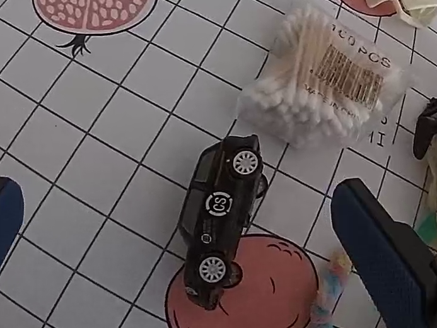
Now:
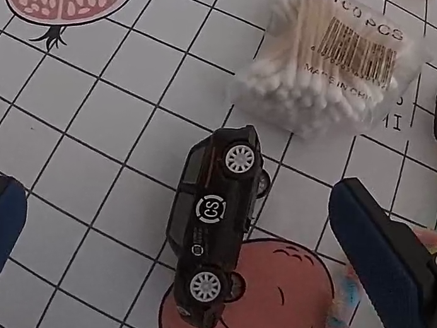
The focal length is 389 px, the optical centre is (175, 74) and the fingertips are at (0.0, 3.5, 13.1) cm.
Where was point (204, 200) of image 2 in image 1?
[214, 196]
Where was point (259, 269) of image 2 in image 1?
[254, 260]
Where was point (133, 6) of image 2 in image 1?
[152, 22]
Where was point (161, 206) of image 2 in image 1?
[173, 202]
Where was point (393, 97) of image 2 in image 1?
[378, 117]
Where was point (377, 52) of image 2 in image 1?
[366, 77]
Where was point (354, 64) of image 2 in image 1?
[345, 87]
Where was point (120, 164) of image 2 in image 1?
[137, 163]
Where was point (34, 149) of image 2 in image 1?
[59, 145]
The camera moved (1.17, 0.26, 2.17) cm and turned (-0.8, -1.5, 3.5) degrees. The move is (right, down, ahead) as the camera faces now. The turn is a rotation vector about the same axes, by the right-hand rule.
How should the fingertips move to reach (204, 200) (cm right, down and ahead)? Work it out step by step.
In image 1: (214, 196)
Lens distortion: small
Corrected for the turn = (214, 196) rotated by (0.8, 1.5, -3.5) degrees = (231, 188)
Parallax in x = 231 - 204 = 27 px
Pixels from centre = 231 - 175 = 56 px
Depth = (focal length × move right - pixels from centre × move ahead) / parallax = (389 × 1.17 - 56 × 2.17) / 27 = (455.13 - 121.52) / 27 = 333.61 / 27 = 12.4 cm
Right of the camera ≈ 1.0 cm
Down from the camera ≈ 4.2 cm
Offset = (right, down, depth) - fingertips = (1.0, 4.2, 12.4) - (0.0, 3.5, 13.1) = (1.0, 0.7, -0.7) cm
Between the fingers? yes
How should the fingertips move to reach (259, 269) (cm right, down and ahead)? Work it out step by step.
In image 1: (254, 260)
Lens distortion: significant, but it mostly cancels in the depth
Corrected for the turn = (254, 260) rotated by (0.8, 1.5, -3.5) degrees = (275, 249)
Parallax in y = 249 - 269 = -20 px
Pixels from centre = 249 - 74 = 175 px
Depth = (focal length × move down - pixels from centre × move ahead) / parallax = (389 × 0.26 - 175 × 2.17) / (-20) = (101.14 - 379.75) / (-20) = -278.61 / (-20) = 13.9 cm
Right of the camera ≈ 3.4 cm
Down from the camera ≈ 7.8 cm
Offset = (right, down, depth) - fingertips = (3.4, 7.8, 13.9) - (0.0, 3.5, 13.1) = (3.4, 4.3, 0.8) cm
Between the fingers? no
